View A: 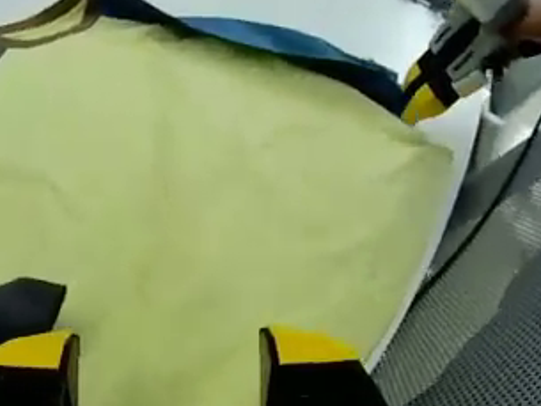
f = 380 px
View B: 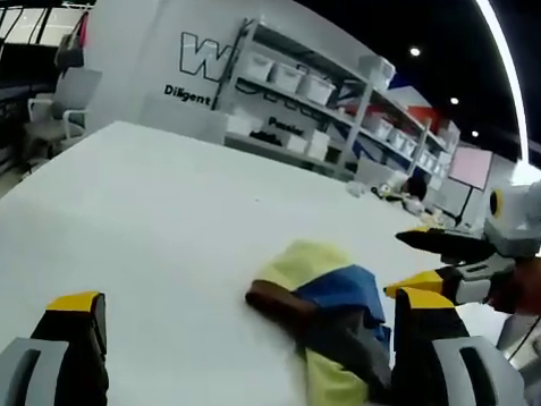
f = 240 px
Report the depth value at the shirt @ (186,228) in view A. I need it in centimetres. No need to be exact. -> The shirt @ (186,228) in view A sits about 19 cm away.
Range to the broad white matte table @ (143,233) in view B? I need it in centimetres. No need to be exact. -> I'd estimate 29 cm.
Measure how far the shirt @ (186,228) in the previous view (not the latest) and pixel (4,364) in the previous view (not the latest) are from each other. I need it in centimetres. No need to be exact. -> Around 13 cm, point to point.
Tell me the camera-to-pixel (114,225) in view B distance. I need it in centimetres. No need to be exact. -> Estimated at 27 cm.
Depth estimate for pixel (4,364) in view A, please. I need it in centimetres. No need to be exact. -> It's about 7 cm away.
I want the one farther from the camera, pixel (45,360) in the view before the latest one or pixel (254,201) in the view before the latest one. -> That would be pixel (254,201) in the view before the latest one.
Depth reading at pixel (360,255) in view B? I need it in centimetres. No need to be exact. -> Maybe 49 cm.
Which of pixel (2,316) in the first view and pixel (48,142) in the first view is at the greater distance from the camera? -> I think pixel (48,142) in the first view.
